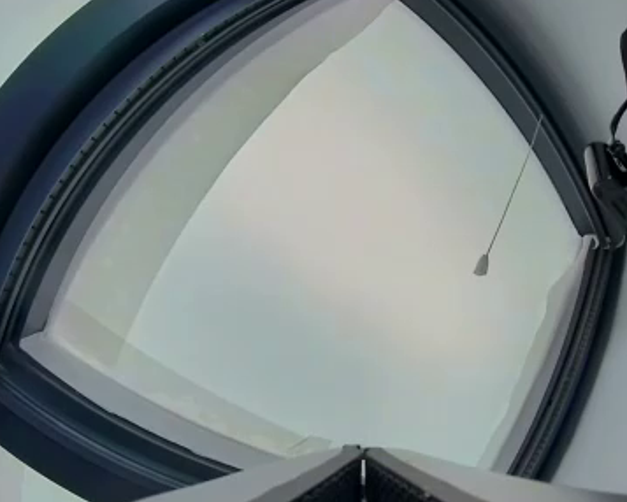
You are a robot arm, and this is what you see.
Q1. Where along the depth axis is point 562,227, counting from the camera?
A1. 470 mm from the camera.

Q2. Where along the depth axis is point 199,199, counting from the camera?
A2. 291 mm from the camera.

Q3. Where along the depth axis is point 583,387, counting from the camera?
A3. 327 mm from the camera.

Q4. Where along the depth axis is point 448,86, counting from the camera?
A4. 408 mm from the camera.

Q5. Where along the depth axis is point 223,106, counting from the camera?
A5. 310 mm from the camera.

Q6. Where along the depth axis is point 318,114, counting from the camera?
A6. 339 mm from the camera.

